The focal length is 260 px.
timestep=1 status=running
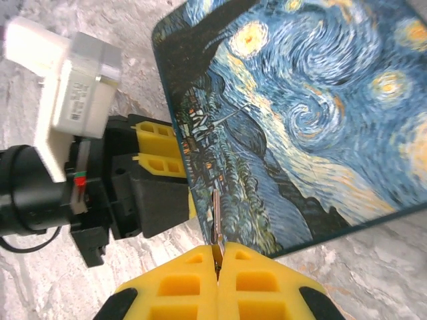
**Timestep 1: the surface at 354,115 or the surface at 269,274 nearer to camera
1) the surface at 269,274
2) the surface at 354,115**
1

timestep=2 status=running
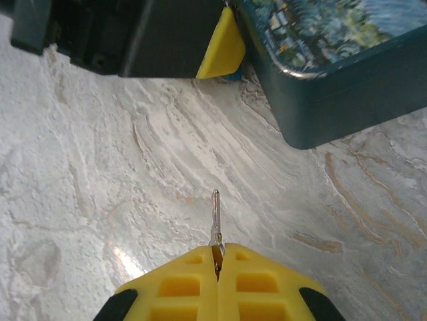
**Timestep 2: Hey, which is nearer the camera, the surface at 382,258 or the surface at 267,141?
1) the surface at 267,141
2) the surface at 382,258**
2

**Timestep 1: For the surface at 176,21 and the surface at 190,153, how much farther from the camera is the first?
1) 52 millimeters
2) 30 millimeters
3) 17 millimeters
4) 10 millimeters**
2

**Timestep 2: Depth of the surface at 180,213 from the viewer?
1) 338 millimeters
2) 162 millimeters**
2

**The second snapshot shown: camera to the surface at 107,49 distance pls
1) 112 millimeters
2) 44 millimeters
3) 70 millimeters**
1

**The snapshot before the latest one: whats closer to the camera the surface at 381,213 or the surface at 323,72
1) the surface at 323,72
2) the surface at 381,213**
2

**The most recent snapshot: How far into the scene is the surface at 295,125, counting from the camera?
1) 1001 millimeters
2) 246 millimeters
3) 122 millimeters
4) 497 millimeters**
3

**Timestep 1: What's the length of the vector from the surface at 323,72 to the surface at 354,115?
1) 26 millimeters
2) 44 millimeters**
1

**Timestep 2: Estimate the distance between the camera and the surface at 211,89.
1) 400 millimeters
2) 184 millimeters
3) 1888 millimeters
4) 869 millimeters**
2

